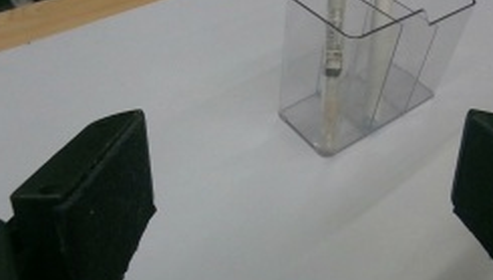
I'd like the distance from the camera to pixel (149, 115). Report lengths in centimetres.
approximately 34 cm
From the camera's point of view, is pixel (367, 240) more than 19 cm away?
yes
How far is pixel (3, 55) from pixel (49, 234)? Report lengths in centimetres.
approximately 38 cm
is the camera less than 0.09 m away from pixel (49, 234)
yes
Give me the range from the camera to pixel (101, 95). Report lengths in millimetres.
approximately 359 mm
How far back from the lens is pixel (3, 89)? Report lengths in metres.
approximately 0.36 m
